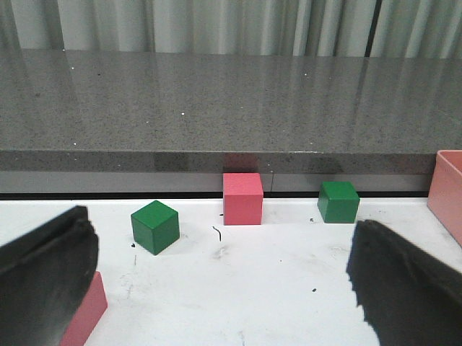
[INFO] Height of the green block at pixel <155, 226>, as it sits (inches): 1.9
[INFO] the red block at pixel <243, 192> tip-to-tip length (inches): 3.2
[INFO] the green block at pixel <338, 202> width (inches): 2.6
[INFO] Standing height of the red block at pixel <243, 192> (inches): 2.4
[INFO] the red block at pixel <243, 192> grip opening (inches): 2.3
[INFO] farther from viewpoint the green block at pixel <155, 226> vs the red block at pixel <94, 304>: green block
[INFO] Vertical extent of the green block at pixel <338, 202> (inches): 1.9
